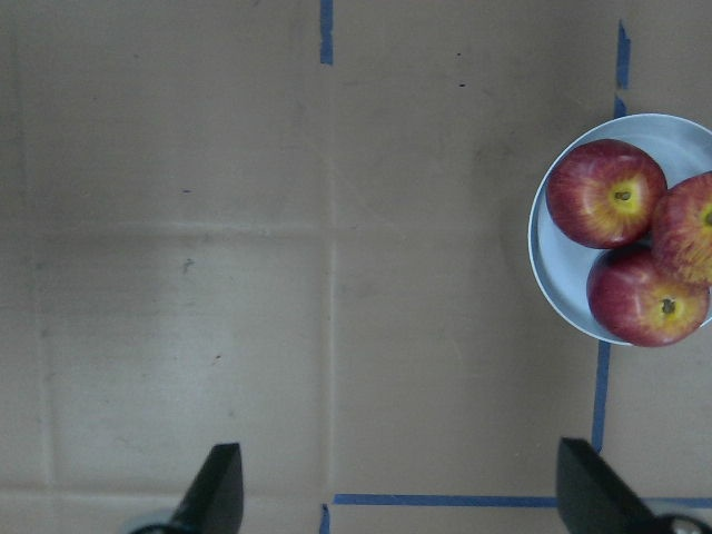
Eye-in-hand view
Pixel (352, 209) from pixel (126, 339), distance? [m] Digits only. 0.220
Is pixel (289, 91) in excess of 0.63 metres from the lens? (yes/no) No
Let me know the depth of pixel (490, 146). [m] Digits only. 0.415
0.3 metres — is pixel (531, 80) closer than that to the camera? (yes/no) No
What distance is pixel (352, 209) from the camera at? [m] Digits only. 0.422
